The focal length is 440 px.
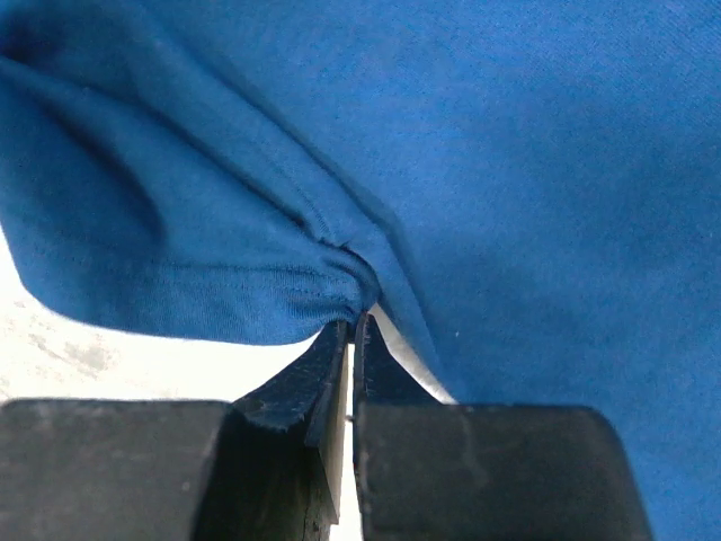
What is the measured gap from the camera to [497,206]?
129mm

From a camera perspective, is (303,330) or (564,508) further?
(303,330)

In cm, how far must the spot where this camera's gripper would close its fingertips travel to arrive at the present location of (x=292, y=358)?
4.0

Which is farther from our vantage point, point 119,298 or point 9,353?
point 9,353

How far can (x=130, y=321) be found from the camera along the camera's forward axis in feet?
0.52

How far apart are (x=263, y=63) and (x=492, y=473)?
0.13 m

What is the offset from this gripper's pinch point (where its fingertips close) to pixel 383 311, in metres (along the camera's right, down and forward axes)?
(0.010, -0.003, 0.005)

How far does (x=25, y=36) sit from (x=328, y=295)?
0.433 feet

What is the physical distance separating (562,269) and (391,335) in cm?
6.1

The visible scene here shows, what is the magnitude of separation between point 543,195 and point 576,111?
0.076ft

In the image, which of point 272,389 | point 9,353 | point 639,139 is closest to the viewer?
point 272,389

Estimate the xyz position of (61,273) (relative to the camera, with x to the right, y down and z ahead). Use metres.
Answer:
(-0.104, 0.002, 0.148)

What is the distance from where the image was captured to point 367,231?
0.465 ft

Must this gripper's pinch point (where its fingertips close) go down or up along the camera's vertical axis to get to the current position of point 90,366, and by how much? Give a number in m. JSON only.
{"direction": "down", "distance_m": 0.030}

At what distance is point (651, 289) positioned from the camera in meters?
0.13

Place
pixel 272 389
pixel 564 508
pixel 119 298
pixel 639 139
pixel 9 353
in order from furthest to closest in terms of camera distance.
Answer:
pixel 9 353, pixel 119 298, pixel 639 139, pixel 272 389, pixel 564 508

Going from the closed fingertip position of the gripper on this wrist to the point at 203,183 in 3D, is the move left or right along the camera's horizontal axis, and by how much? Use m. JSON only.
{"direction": "left", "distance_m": 0.049}

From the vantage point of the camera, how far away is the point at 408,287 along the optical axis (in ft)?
0.48

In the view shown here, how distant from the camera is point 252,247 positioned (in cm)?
14.8

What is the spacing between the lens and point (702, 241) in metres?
0.12

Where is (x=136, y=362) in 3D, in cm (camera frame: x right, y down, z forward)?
(-10.8, 4.4, 20.5)

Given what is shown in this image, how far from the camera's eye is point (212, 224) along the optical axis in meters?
0.15

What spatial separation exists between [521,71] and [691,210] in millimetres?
58

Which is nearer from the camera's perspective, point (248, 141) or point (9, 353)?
point (248, 141)

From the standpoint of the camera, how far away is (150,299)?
0.516 feet

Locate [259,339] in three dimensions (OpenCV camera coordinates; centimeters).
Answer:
(-3.9, 2.5, 15.7)

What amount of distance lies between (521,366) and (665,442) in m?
0.05
